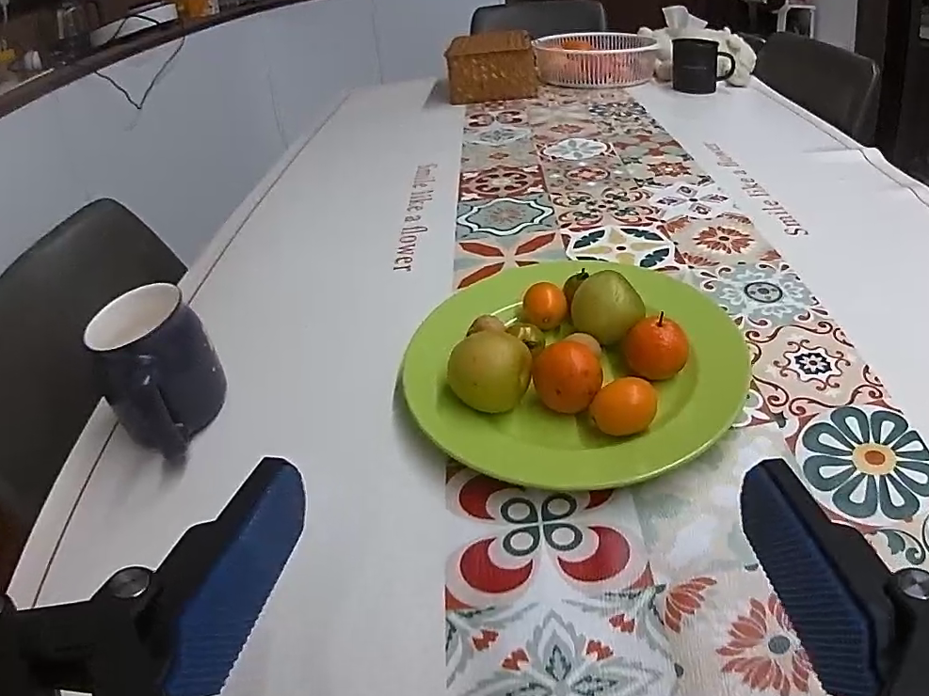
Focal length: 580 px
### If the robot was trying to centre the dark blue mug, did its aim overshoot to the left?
No.

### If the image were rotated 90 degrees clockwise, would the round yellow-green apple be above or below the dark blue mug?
Below.

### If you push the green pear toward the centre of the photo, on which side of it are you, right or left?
Right.

